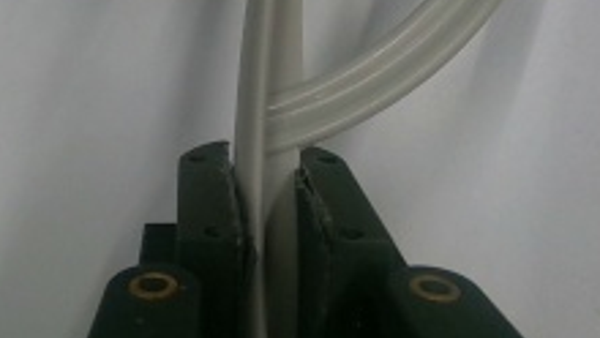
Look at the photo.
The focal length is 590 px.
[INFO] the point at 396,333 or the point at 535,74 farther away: The point at 535,74.
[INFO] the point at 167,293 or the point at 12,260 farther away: The point at 12,260.
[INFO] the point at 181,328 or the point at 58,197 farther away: The point at 58,197.
